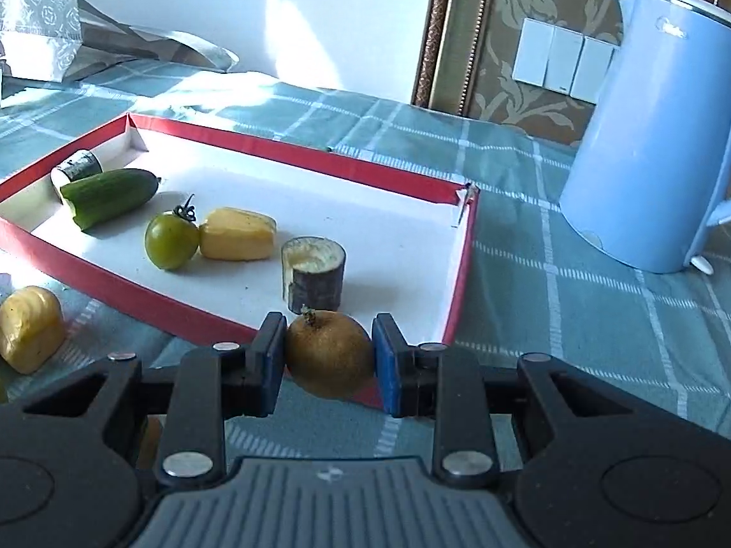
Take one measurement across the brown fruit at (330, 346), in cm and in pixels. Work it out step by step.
Actual size ≈ 2.5 cm
Endpoints: (323, 398), (335, 311)
Apparent size = √((335 - 323)² + (398 - 311)²) = 88 px
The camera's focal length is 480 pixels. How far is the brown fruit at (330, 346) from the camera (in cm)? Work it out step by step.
Distance = focal length · actual size / apparent size = 480 · 2.5 / 88 = 13.6 cm
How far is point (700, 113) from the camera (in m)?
0.286
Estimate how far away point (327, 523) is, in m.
0.047
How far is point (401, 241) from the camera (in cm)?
33.6
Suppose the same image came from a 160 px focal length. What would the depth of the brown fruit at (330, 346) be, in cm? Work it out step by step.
Distance = focal length · actual size / apparent size = 160 · 2.5 / 88 = 4.5 cm
